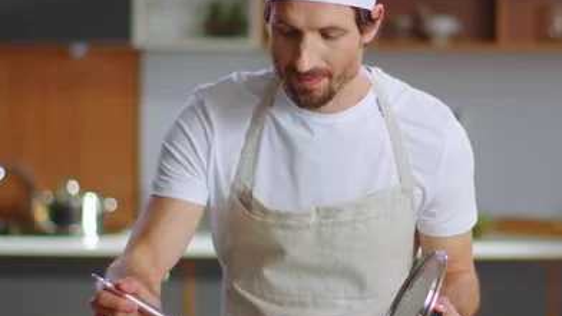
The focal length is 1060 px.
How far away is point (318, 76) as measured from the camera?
1741 millimetres

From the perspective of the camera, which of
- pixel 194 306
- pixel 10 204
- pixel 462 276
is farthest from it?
pixel 10 204

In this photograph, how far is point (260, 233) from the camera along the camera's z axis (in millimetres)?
1917

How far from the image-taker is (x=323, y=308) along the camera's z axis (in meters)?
1.96

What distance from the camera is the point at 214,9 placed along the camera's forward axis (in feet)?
12.6

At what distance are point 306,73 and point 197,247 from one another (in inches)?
68.8

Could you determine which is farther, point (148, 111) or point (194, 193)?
point (148, 111)

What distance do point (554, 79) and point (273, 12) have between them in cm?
249

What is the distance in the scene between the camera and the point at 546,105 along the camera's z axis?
4031 millimetres

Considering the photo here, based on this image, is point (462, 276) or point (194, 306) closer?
point (462, 276)

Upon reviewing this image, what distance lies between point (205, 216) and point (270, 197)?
6.72 ft

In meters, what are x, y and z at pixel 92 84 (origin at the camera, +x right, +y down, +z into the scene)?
(-0.72, -0.28, 4.03)

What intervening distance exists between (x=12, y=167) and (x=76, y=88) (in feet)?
1.25

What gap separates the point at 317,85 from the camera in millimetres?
1753

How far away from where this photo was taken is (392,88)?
6.55ft

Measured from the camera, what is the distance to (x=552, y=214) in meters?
4.06

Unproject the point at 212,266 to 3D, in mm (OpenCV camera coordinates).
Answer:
(-221, 351, 3437)

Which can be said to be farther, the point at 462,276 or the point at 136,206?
the point at 136,206

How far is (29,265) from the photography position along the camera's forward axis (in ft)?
11.4

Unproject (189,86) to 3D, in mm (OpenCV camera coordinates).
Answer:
(-350, -273, 4067)

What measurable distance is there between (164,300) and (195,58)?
1034 millimetres

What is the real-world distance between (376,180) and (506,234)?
1.85 m

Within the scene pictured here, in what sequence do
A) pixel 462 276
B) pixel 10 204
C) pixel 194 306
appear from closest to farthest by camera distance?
1. pixel 462 276
2. pixel 194 306
3. pixel 10 204
